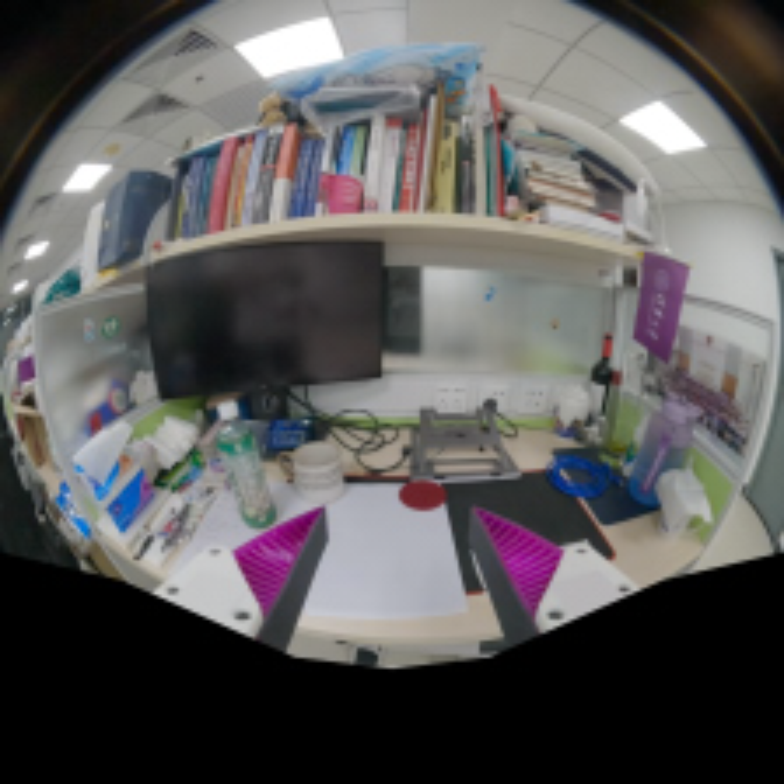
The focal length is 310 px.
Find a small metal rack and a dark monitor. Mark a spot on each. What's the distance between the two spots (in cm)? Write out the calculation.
Small metal rack: pixel (435, 435), depth ≈ 68.3 cm
Dark monitor: pixel (225, 320), depth ≈ 57.5 cm
Difference in the image plane ≈ 52.0 cm
Depth difference = 68.3 − 57.5 = 10.8 cm
Total distance = √(difference in the image plane² + depth difference²) = √(52.0² + 10.8²) = 53.1 cm
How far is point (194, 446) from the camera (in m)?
0.599
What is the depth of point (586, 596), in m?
0.062
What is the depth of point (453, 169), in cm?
44.3
